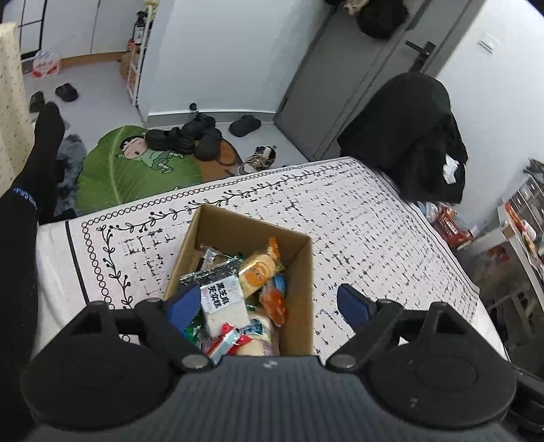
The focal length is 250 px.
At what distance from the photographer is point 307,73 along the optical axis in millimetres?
1399

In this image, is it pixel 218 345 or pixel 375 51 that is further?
pixel 375 51

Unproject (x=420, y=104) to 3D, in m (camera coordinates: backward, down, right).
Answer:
(-0.583, -0.362, 0.446)

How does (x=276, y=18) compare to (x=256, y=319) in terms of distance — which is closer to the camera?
(x=256, y=319)

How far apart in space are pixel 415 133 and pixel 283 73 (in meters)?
1.125

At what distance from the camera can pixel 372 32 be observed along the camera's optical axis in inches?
36.87

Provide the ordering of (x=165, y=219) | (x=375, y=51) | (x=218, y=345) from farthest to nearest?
(x=375, y=51) > (x=165, y=219) > (x=218, y=345)

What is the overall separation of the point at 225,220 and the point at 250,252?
6.4 centimetres

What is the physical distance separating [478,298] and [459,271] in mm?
117

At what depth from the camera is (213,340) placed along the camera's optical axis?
256 millimetres

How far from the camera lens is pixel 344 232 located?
517mm

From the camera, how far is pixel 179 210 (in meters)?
0.394

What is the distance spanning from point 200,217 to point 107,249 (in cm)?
14.6

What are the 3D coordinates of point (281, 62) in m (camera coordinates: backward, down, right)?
(-1.318, -1.018, 0.071)

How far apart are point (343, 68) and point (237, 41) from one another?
24.34 inches

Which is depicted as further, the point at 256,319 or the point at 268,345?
the point at 256,319

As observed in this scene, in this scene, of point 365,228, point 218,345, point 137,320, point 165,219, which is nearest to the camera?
point 137,320

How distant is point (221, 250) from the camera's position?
362 mm

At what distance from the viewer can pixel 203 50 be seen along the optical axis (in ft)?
3.329

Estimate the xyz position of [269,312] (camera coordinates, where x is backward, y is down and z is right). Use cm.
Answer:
(-30.5, 10.6, 0.0)

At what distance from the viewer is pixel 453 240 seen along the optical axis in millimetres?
657

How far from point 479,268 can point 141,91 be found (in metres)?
1.896

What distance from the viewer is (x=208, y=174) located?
114.1cm
